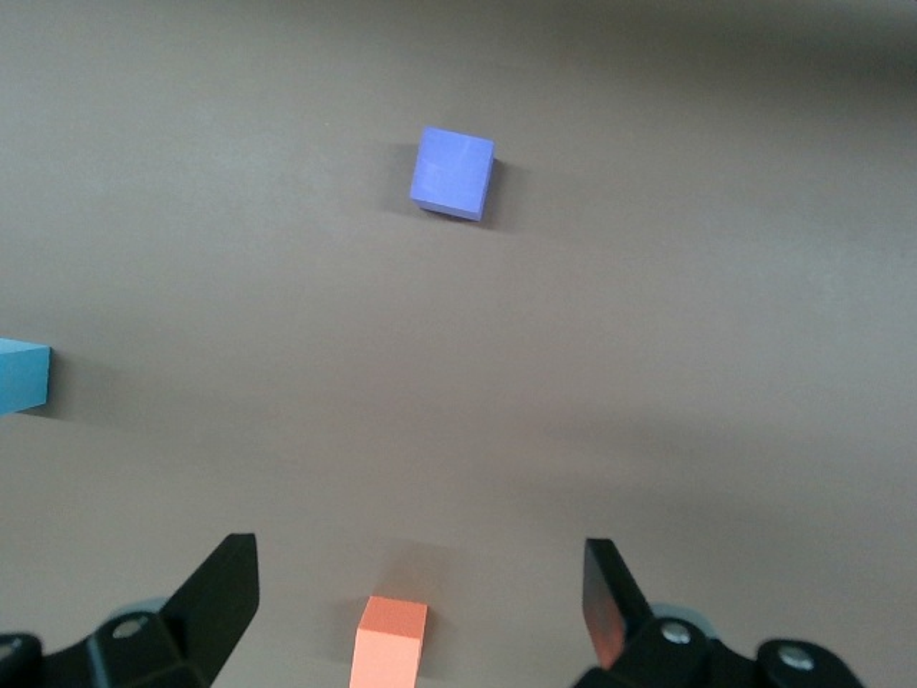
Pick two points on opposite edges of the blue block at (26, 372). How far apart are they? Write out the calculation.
Real size: about 6.7 cm
Endpoints: (26, 341), (26, 410)
Size in the image = 410 - 341 = 69 px
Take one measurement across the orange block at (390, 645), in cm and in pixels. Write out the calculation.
Real size: about 6.4 cm
Endpoints: (354, 640), (422, 650)
Size in the image = sqrt((422 - 354)^2 + (650 - 640)^2) = 69 px
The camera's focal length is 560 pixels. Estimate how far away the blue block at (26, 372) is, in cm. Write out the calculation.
Distance = focal length * real size / size in the image = 560 * 6.7 / 69 = 54.4 cm
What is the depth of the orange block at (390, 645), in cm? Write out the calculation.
Distance = focal length * real size / size in the image = 560 * 6.4 / 69 = 51.9 cm
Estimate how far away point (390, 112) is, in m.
0.514
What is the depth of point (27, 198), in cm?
53.9
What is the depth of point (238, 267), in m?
0.536
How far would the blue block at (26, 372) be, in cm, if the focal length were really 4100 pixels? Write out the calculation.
Distance = focal length * real size / size in the image = 4100 * 6.7 / 69 = 398.1 cm
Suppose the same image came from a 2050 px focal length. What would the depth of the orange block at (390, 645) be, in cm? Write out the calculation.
Distance = focal length * real size / size in the image = 2050 * 6.4 / 69 = 190.1 cm
